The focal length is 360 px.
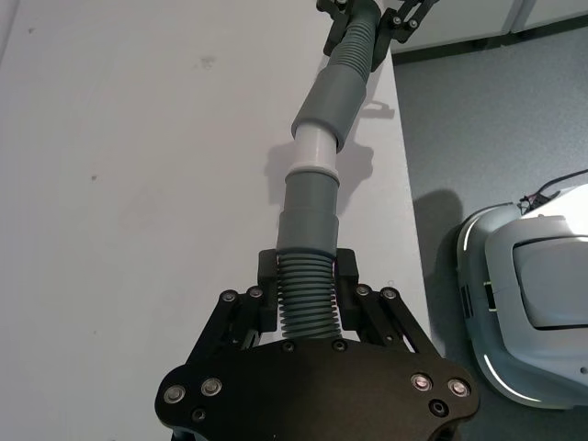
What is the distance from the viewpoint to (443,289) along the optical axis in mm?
926

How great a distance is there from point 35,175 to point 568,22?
145.8cm

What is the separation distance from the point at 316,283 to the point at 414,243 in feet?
0.512

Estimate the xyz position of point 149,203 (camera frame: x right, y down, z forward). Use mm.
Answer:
(-133, -16, 332)

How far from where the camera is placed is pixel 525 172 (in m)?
0.989

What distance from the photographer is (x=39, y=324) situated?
30.8cm

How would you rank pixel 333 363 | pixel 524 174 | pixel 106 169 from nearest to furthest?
pixel 333 363
pixel 106 169
pixel 524 174

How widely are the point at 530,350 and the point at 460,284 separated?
26.5cm

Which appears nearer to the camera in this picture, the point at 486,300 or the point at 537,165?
the point at 486,300

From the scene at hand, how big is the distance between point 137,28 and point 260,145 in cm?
21.4

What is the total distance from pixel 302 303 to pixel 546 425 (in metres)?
0.949

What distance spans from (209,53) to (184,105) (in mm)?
65

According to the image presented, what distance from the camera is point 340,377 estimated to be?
0.368ft

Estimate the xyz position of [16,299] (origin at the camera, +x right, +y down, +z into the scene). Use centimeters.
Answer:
(-24.6, 6.9, 31.9)

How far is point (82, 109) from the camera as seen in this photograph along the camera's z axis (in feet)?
1.229

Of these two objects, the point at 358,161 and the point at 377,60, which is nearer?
the point at 377,60

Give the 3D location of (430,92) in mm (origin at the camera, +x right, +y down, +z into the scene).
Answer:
(420, -396, 1105)

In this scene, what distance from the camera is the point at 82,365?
293 millimetres

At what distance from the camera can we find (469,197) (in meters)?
0.989

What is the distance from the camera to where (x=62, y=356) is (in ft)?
0.974

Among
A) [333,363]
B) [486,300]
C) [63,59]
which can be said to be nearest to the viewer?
[333,363]

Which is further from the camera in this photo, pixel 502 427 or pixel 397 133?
pixel 502 427

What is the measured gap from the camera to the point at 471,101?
42.37 inches
